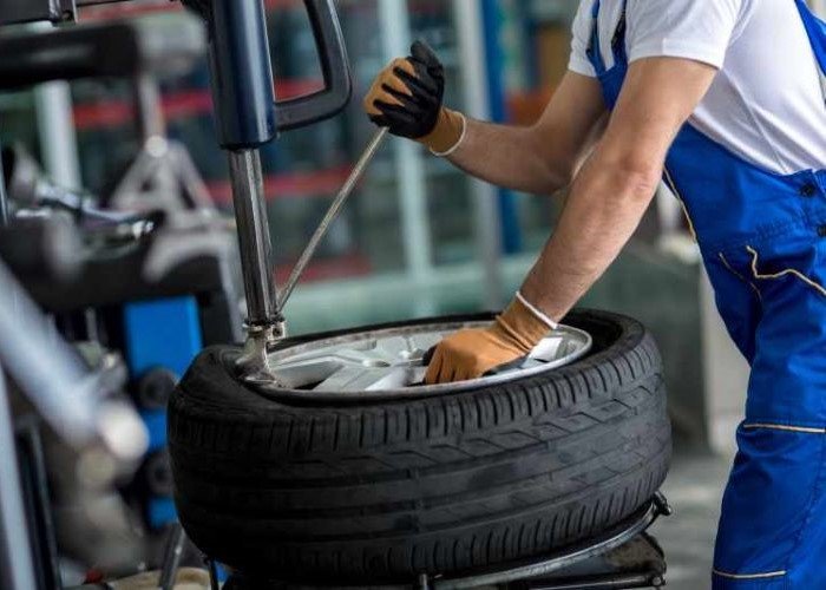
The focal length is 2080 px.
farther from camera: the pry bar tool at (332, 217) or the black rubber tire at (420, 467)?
pry bar tool

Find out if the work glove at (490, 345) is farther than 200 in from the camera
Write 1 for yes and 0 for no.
0

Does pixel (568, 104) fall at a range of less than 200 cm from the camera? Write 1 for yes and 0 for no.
0

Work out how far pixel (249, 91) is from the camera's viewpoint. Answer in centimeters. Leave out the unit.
257.3

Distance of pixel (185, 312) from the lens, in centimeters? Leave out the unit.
414.0

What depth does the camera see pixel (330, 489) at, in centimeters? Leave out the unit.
250.7

